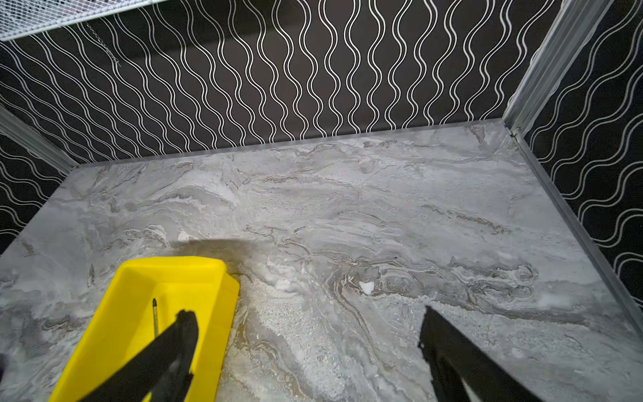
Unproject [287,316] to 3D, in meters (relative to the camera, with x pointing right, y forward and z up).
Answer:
(-0.037, 0.332, -0.167)

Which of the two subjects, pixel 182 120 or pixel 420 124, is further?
pixel 182 120

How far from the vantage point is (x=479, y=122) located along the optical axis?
0.478 m

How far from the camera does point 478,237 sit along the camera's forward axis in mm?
345

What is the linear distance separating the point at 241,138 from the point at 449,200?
48.9 centimetres

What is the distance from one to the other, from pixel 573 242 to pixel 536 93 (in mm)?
273

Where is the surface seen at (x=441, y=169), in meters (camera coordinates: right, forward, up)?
(0.244, 0.424, 0.046)

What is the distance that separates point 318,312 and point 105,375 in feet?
0.994

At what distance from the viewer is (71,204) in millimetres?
566

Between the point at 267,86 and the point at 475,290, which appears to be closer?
the point at 475,290

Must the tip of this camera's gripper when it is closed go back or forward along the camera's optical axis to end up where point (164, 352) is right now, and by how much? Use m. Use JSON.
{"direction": "back", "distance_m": 0.022}

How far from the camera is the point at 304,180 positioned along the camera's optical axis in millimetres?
472

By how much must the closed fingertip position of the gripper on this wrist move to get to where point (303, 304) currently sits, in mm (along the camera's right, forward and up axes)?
(-12, 243, -102)

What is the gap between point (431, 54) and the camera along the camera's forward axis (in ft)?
1.354

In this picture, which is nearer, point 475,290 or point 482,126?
point 475,290

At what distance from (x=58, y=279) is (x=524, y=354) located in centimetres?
77.2

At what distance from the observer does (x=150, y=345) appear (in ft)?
0.239

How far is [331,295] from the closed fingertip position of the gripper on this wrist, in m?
0.261

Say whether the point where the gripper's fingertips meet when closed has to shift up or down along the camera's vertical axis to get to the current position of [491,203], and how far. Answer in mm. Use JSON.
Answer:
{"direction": "up", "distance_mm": 39}

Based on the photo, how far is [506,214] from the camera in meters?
0.356

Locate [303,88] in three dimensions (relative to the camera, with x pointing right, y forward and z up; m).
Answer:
(-0.019, 0.480, 0.214)

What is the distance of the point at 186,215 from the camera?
1.562 ft

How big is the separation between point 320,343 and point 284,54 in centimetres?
46.5

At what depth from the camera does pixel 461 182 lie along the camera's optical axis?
0.402m

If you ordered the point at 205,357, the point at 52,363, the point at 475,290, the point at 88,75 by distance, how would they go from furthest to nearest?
the point at 88,75, the point at 52,363, the point at 475,290, the point at 205,357

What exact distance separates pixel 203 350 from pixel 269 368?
0.090 metres

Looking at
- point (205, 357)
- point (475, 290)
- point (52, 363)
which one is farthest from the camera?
point (52, 363)
